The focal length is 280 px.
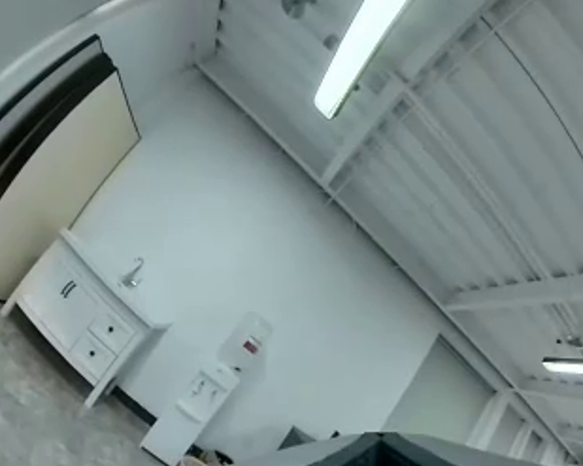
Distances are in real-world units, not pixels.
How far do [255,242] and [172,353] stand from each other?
123.5 centimetres

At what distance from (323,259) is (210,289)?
1108mm

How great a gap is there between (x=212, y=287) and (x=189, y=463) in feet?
4.684

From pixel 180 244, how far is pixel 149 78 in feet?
5.543

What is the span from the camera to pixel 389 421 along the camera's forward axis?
251.0cm

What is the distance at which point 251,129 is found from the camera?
3.151 meters

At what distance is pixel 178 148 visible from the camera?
2930mm

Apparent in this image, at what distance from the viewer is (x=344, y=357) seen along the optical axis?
2.594 meters

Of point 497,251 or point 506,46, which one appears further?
point 497,251

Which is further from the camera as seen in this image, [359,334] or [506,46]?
[359,334]

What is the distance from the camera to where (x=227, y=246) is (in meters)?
2.729

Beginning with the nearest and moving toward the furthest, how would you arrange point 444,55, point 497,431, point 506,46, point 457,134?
point 506,46
point 444,55
point 457,134
point 497,431

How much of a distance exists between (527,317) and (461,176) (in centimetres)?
170.3

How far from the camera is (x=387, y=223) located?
2904 millimetres

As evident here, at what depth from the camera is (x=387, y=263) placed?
118.33 inches

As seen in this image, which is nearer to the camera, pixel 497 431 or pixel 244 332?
pixel 244 332

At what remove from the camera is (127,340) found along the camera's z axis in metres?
1.917

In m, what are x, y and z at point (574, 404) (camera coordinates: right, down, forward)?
(3.768, 2.233, 2.142)

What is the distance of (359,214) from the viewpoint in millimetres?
2871

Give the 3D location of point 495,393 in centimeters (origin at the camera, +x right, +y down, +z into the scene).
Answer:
(283.2, 224.5, 291.6)

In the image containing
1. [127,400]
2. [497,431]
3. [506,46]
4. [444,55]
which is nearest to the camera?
[506,46]

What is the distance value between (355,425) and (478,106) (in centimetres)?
294.2

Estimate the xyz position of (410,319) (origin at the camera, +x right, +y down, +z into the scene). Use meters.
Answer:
(1.293, 0.946, 2.856)
